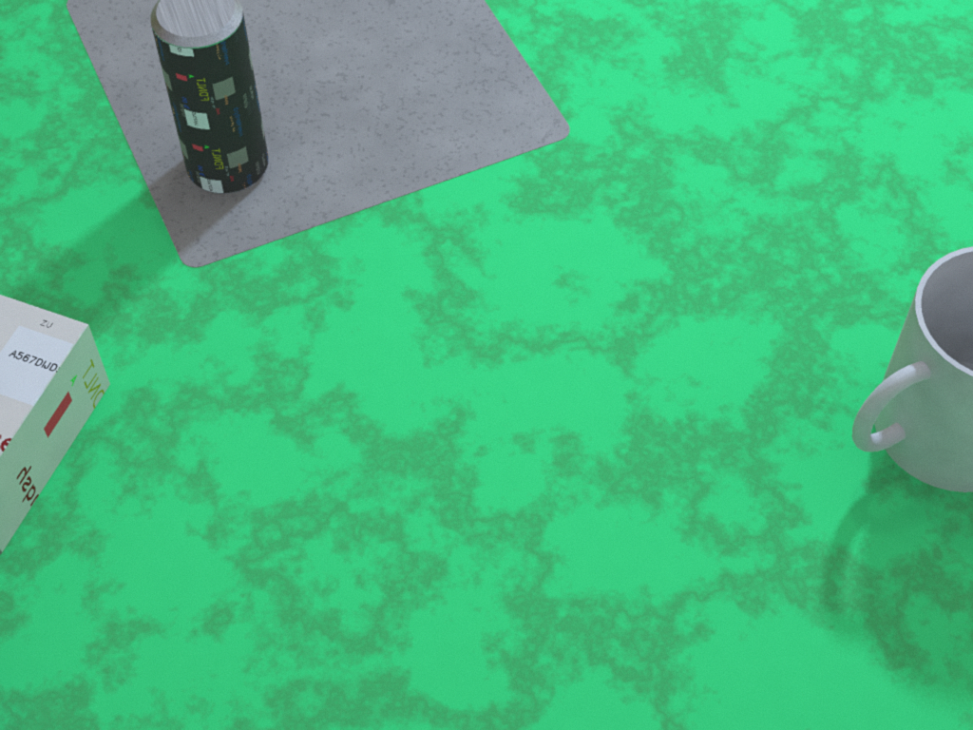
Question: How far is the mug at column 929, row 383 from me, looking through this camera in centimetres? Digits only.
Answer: 80.2

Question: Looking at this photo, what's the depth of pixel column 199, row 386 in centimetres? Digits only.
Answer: 89.8

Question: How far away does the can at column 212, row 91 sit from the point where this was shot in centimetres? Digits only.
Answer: 90.2

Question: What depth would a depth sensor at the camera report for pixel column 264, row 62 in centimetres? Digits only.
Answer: 104.8

